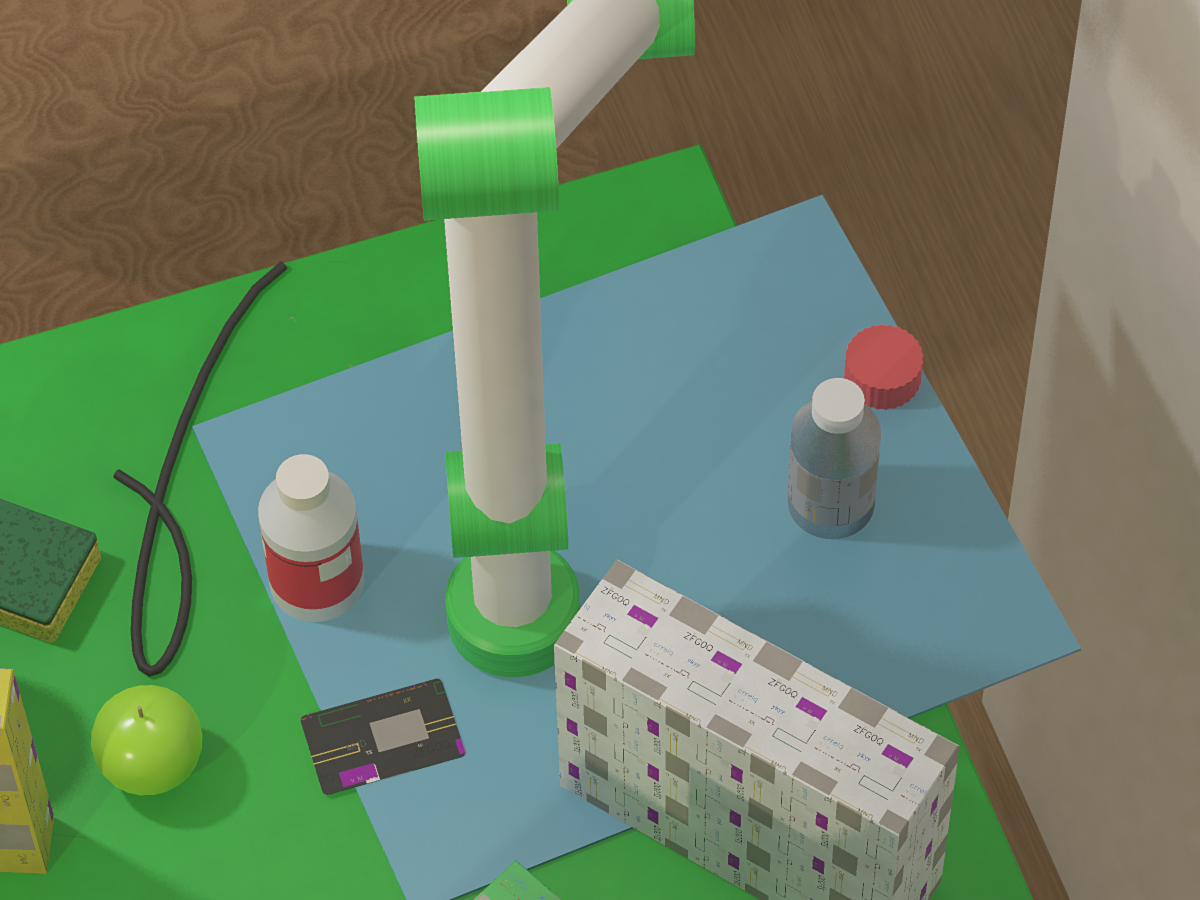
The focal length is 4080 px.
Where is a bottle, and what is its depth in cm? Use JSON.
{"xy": [834, 461], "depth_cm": 237.3}
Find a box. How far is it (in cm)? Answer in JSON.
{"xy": [745, 752], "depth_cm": 218.0}
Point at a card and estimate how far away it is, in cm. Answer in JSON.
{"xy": [382, 736], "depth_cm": 237.6}
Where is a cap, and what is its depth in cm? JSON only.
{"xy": [884, 365], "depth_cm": 248.0}
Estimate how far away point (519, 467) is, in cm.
221.3
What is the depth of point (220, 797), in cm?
236.0
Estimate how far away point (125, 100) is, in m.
2.775
